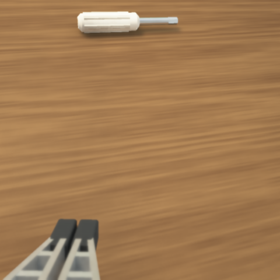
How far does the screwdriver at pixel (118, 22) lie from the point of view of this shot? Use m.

About 0.249 m.

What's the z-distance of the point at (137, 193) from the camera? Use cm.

The point at (137, 193) sits about 17.7 cm away.

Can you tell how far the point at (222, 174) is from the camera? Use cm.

Somewhere near 19.4 cm.

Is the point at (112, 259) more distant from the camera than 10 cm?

yes

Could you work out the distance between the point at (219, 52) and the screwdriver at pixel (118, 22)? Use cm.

It comes to 10.2 cm.

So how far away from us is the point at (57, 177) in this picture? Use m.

It's 0.175 m away.

